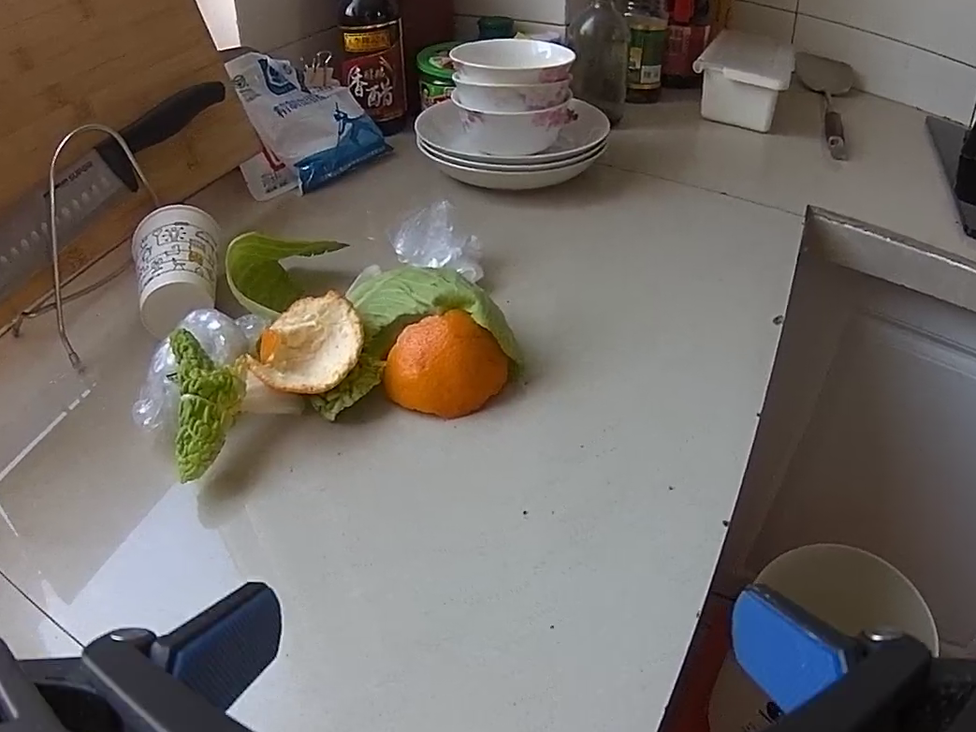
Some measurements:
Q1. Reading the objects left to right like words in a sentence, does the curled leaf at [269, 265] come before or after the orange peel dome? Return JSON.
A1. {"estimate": "before"}

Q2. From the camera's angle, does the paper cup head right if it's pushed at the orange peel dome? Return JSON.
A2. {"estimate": "yes"}

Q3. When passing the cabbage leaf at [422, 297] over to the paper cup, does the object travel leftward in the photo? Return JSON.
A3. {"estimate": "yes"}

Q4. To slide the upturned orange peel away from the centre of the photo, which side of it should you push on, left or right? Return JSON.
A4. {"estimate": "right"}

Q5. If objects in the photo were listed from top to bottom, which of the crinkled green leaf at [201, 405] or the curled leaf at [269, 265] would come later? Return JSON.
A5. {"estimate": "the crinkled green leaf"}

